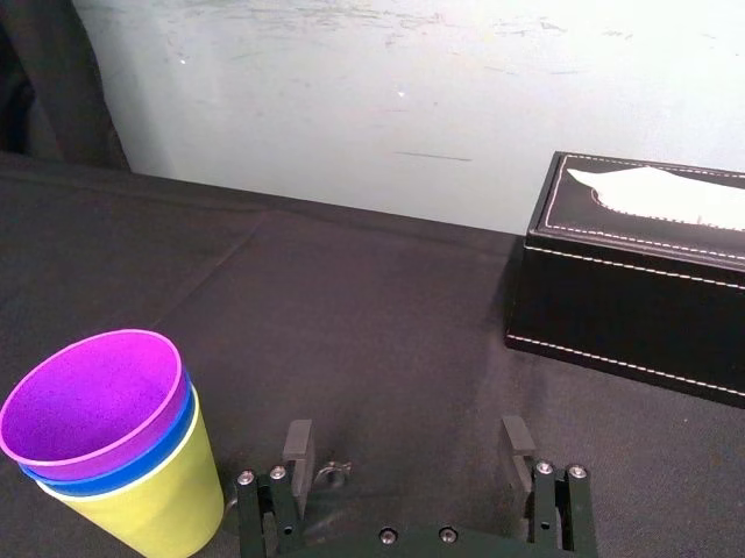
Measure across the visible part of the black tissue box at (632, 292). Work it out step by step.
Actual size ≈ 14.2 cm
Endpoints: (622, 375), (649, 162)
Apparent size = √((649 - 622)² + (375 - 162)²) = 215 px
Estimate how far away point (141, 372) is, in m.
0.20
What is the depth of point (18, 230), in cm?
48.1
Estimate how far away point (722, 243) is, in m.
0.25
